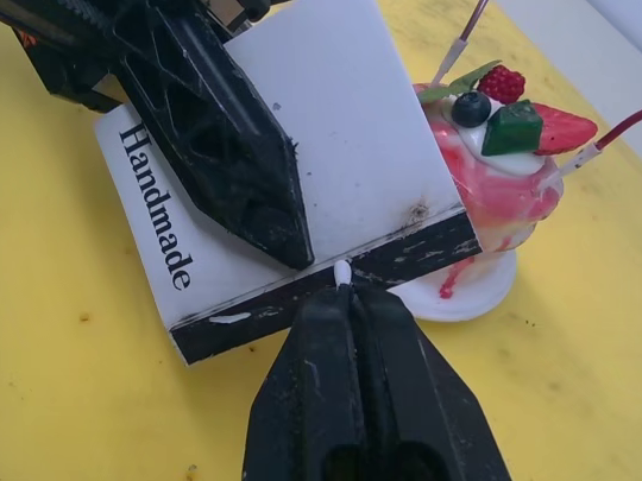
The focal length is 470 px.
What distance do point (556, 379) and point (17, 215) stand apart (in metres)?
0.25

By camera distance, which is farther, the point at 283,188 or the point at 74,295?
the point at 74,295

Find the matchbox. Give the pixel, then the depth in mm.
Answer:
[347,171], 118 mm

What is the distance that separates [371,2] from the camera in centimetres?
12.2

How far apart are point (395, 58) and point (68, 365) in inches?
5.44

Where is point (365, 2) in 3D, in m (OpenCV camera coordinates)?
(0.012, -0.062, 0.122)

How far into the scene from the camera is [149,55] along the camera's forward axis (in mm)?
114

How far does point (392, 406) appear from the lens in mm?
63

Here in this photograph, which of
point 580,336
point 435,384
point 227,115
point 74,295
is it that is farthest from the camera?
point 580,336

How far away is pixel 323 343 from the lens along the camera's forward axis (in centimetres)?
7.3

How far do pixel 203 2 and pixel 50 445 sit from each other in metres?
0.14

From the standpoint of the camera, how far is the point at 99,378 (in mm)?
150

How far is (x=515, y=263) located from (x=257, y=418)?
0.693 feet

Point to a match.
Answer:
(342,273)

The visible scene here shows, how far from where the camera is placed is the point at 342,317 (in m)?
0.08

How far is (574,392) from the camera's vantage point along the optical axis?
0.732 ft

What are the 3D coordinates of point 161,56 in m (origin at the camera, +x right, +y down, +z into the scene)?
(-0.039, -0.045, 0.113)

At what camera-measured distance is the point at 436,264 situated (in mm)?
117

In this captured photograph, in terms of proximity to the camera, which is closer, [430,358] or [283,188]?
[430,358]
